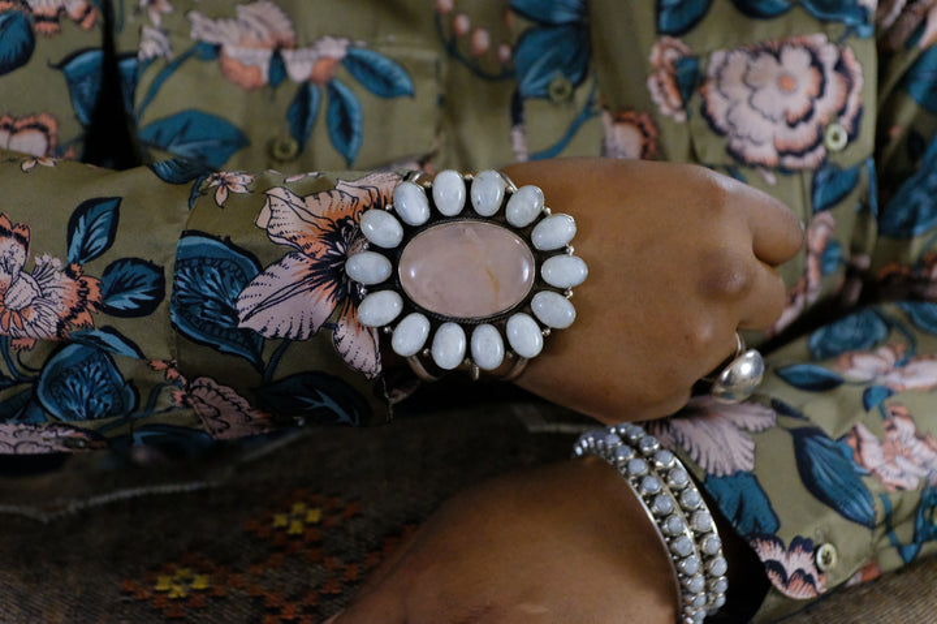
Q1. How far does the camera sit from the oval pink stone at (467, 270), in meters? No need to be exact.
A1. 0.34m from the camera.

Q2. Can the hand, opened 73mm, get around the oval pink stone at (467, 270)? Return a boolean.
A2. True

